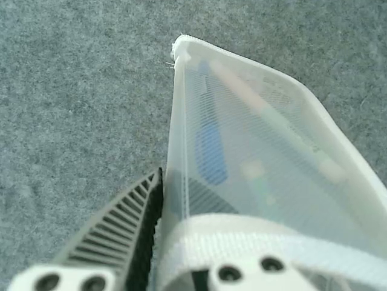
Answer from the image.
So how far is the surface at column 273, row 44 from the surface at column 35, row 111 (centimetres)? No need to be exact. 21cm.
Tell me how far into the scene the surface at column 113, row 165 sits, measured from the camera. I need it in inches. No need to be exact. 9in.
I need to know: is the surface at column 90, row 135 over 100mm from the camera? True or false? True.
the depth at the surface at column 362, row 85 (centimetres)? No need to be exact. 26cm.
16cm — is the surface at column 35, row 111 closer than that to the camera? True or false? False.
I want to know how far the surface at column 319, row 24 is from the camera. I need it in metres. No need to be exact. 0.25m.
